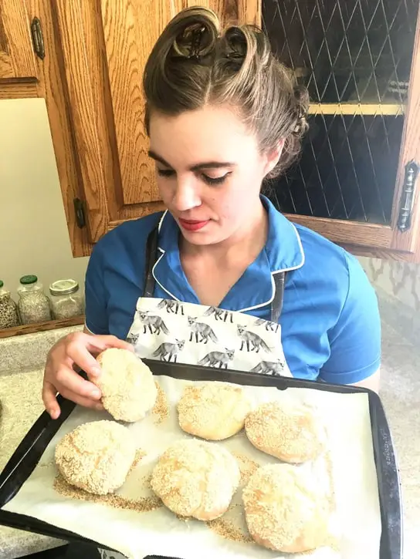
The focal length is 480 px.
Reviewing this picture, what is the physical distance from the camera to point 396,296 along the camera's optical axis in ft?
5.27

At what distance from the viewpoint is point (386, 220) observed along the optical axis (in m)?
1.23

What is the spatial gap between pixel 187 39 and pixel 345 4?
1.96ft

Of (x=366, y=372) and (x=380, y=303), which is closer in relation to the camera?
(x=366, y=372)

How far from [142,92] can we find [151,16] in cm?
17

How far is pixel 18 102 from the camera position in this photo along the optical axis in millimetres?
1541

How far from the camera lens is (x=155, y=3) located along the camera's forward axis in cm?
114

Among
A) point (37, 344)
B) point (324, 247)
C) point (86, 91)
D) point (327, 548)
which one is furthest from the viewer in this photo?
point (37, 344)

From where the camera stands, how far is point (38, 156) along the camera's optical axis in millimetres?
1624

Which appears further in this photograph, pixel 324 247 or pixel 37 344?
pixel 37 344

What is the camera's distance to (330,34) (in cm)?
122

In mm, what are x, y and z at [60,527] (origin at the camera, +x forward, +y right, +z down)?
(605, -190, 316)

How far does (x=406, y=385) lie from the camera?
134 centimetres

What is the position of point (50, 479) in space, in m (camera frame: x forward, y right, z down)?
(0.68, -0.23, 0.29)

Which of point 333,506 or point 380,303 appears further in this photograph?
point 380,303

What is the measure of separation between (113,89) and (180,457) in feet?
2.94

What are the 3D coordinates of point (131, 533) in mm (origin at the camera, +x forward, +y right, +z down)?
(603, -99, 322)

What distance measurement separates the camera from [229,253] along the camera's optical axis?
953 millimetres

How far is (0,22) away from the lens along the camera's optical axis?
1.08 metres

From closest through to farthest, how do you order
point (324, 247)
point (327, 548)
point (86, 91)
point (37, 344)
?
point (327, 548) → point (324, 247) → point (86, 91) → point (37, 344)

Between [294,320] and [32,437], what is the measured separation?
0.48 metres

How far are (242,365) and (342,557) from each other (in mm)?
343

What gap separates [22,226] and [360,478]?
144 cm
